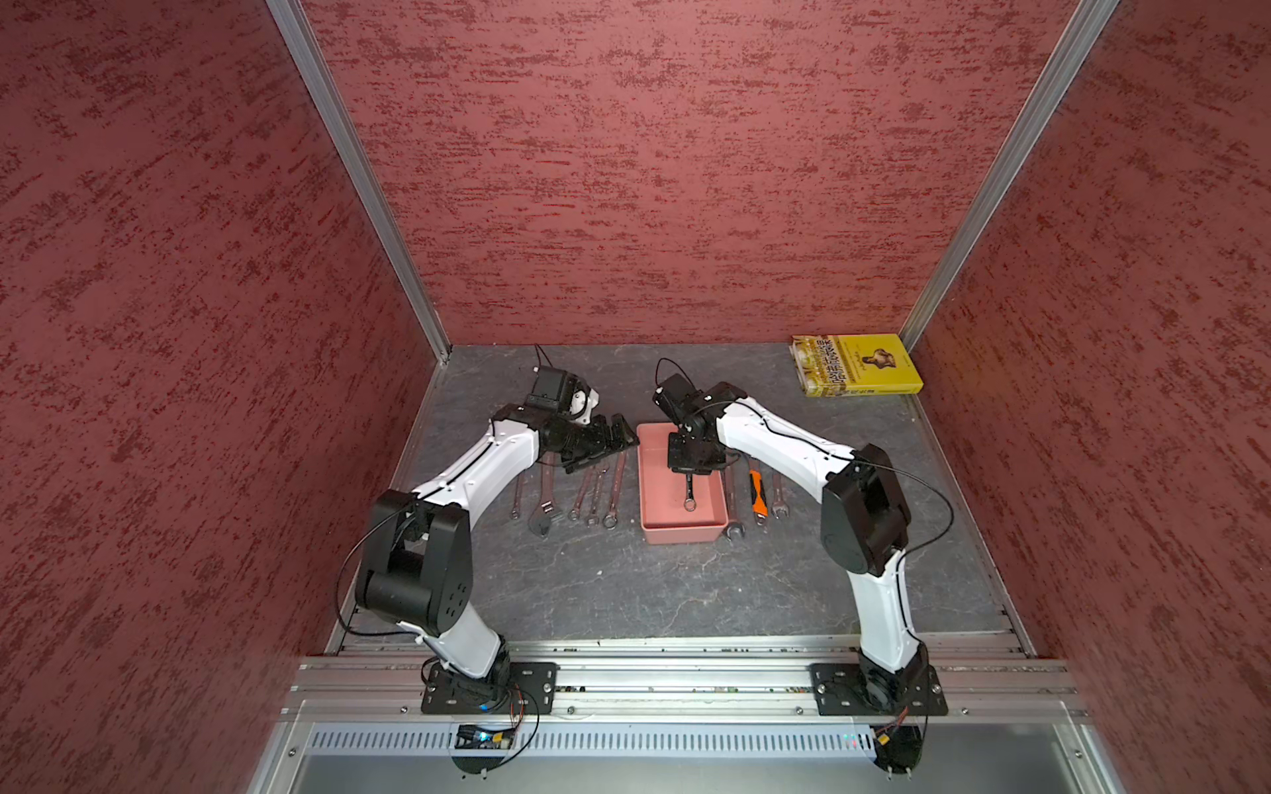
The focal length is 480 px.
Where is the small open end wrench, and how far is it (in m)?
(592, 519), 0.935 m
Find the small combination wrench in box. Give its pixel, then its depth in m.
(516, 514), 0.943 m
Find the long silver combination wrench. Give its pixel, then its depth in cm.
(734, 525), 92.8 cm
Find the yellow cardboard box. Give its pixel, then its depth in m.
(876, 363), 1.167 m
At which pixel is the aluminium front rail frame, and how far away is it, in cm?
(622, 714), 73.9 cm
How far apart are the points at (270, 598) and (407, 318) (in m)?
0.628
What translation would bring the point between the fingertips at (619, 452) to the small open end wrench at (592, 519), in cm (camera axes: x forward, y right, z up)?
4.3, -5.5, -13.5
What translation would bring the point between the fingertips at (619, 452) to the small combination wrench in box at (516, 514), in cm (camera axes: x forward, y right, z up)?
5.2, -20.7, -12.8
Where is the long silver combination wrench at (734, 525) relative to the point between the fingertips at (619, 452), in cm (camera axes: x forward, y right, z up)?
3.6, 22.1, -14.5
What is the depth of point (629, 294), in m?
1.138
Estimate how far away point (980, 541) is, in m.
0.973
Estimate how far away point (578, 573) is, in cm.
87.4
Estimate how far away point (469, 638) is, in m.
0.584
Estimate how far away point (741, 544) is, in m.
0.912
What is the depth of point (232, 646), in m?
0.646
